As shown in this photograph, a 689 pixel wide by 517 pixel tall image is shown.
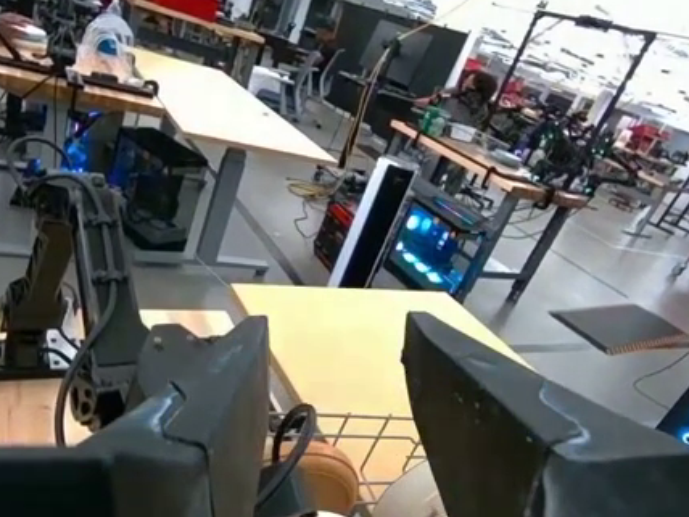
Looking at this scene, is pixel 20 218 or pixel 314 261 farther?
pixel 314 261

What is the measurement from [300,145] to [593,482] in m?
2.398

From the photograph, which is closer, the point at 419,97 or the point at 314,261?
the point at 314,261

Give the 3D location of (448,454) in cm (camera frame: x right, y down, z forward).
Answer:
(1.6, 3.2, 8.7)

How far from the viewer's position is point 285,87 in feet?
16.776

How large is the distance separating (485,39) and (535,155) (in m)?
2.115

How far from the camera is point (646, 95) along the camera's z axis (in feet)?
19.348

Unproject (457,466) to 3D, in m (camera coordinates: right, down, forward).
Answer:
(0.017, 0.032, 0.084)

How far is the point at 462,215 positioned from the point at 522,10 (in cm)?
293.1

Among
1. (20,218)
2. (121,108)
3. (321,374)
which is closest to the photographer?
(321,374)

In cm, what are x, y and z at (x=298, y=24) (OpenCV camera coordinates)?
(-50.4, -252.4, 556.6)

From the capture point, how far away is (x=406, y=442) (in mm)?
928

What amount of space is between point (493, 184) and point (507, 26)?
2.722 meters

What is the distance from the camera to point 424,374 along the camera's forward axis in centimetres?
9.6

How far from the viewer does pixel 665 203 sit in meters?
6.273

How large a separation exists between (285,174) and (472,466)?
183.11 inches

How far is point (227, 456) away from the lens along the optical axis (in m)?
0.077

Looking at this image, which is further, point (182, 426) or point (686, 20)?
point (686, 20)

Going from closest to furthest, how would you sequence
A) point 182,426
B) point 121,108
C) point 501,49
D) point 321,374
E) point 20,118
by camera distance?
point 182,426
point 321,374
point 121,108
point 20,118
point 501,49

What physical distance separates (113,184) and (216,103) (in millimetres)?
708

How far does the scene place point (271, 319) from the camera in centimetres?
114.3

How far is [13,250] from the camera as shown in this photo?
2.210m

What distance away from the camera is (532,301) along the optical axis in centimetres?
380.6
